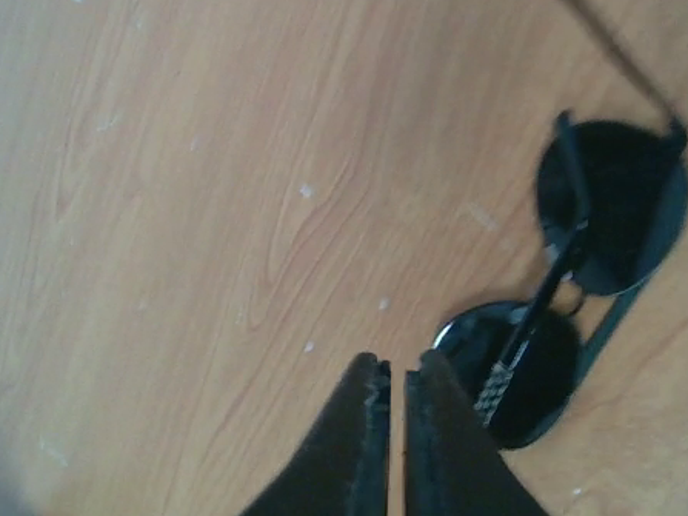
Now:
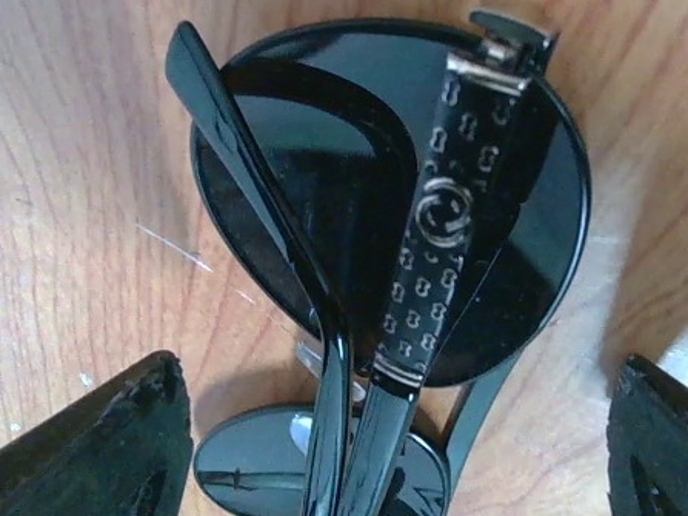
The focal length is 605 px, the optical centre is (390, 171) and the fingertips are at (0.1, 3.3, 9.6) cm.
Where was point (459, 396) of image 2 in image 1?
[606, 312]
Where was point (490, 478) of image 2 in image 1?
[604, 377]
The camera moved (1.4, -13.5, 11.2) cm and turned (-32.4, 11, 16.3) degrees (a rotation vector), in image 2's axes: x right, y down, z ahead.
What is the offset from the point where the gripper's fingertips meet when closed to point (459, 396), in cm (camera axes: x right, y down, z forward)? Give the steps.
Match in image 1: (606, 312)
Lens distortion: small
Corrected for the turn = (606, 312) rotated by (32.4, -11, -16.3) degrees = (469, -87)
Parallax in y = -87 − 396 = -483 px
Pixels from centre = -87 − 171 = -258 px
Depth = (focal length × move down − pixels from centre × move ahead) ÷ parallax = (605 × (-13.5) − (-258) × 11.2) ÷ (-483) = (-8167.5 − (-2889.6)) ÷ (-483) = -5277.9 ÷ (-483) = 10.9 cm
Right of the camera = (x − centre x) × depth ÷ focal length = (459 − 390) × 10.9 ÷ 605 = 1.2 cm
Down from the camera = (y − centre y) × depth ÷ focal length = (396 − 171) × 10.9 ÷ 605 = 4.1 cm
From the fingertips = (right, down, depth) − fingertips = (1.2, 4.1, 10.9) − (0.1, 3.3, 9.6) = (1.1, 0.8, 1.3) cm
Between the fingers? maybe
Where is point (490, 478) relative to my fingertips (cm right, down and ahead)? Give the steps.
Match in image 1: (604, 377)
Lens distortion: small
Corrected for the turn = (604, 377) rotated by (32.4, -11, -16.3) degrees = (476, -22)
Parallax in y = -22 − 478 = -500 px
Pixels from centre = -22 − 171 = -193 px
Depth = (focal length × move down − pixels from centre × move ahead) ÷ parallax = (605 × (-13.5) − (-193) × 11.2) ÷ (-500) = (-8167.5 − (-2161.6)) ÷ (-500) = -6005.9 ÷ (-500) = 12.0 cm
Right of the camera = (x − centre x) × depth ÷ focal length = (490 − 390) × 12.0 ÷ 605 = 2.0 cm
Down from the camera = (y − centre y) × depth ÷ focal length = (478 − 171) × 12.0 ÷ 605 = 6.1 cm
From the fingertips = (right, down, depth) − fingertips = (2.0, 6.1, 12.0) − (0.1, 3.3, 9.6) = (1.9, 2.8, 2.4) cm
Between the fingers? no
